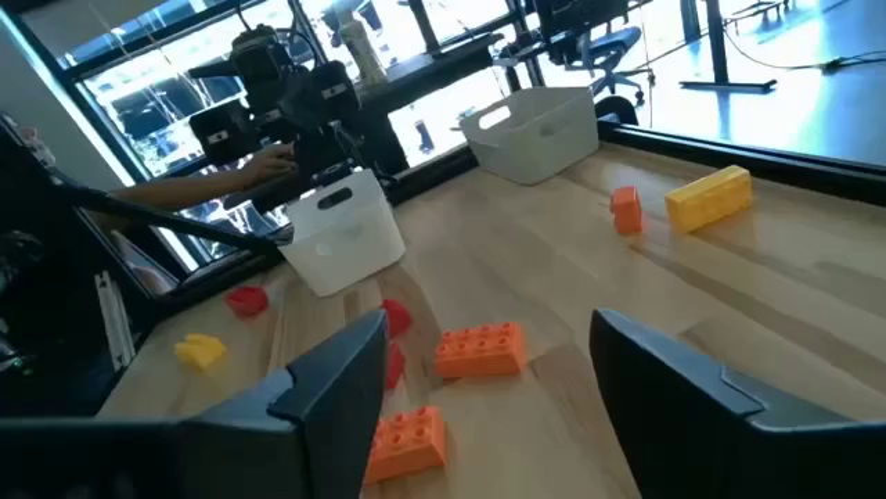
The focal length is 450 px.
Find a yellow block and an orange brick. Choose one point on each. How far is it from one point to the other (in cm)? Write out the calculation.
Yellow block: pixel (715, 196), depth ≈ 36.7 cm
Orange brick: pixel (626, 209), depth ≈ 40.5 cm
Gap in the image plane ≈ 5.9 cm
Depth gap = 40.5 - 36.7 = 3.8 cm
Total distance = √(gap in the image plane² + depth gap²) = √(5.9² + 3.8²) = 7.0 cm
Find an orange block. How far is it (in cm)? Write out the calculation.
Location: (407, 451)
Opposite edges: (395, 416), (410, 473)
Apparent size = √((410 - 395)² + (473 - 416)²) = 59 px
Physical size ≈ 3.6 cm
Distance = focal length · physical size / apparent size = 450 · 3.6 / 59 = 27.5 cm
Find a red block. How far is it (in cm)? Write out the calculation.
Location: (247, 298)
Opposite edges: (231, 309), (263, 293)
Apparent size = √((263 - 231)² + (309 - 293)²) = 36 px
Physical size ≈ 4.5 cm
Distance = focal length · physical size / apparent size = 450 · 4.5 / 36 = 56.2 cm
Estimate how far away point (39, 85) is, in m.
2.61
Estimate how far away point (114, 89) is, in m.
3.02
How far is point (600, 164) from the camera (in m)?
0.57
